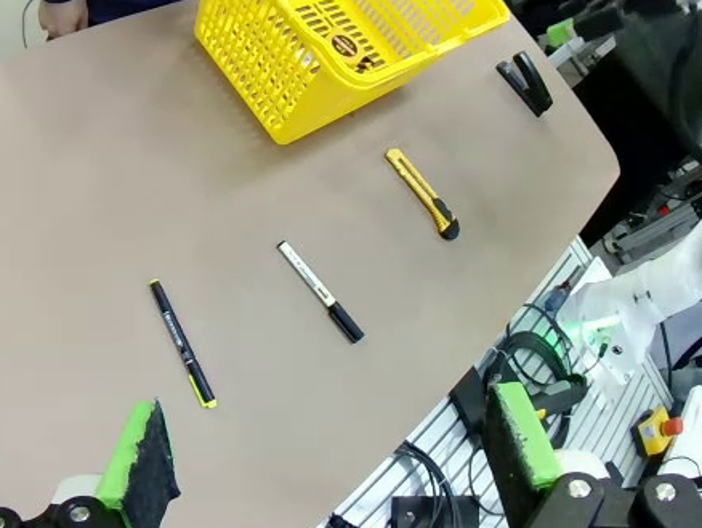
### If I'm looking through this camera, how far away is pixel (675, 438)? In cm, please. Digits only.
104.6

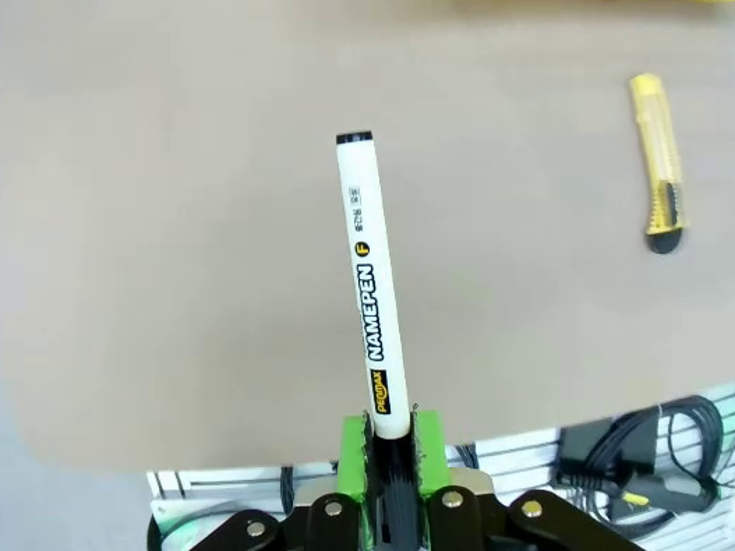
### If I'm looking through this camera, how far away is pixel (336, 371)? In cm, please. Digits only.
39.5

